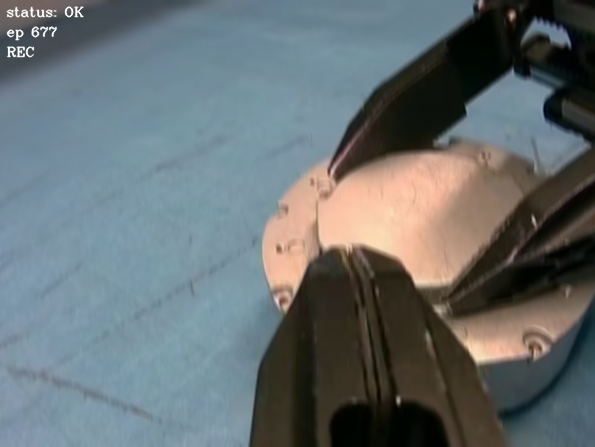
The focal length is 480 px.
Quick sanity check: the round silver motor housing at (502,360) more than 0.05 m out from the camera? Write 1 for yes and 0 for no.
1
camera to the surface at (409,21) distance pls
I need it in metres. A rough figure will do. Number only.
0.36
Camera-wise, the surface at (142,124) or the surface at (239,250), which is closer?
surface at (239,250)
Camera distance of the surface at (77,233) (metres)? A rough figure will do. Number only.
0.23
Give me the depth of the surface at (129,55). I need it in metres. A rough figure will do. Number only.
0.42
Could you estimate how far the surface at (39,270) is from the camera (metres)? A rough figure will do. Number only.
0.22
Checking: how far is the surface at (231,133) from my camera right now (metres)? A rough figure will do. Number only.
0.28
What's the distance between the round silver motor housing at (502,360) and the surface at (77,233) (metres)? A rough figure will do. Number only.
0.20
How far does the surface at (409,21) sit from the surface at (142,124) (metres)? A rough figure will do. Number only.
0.21
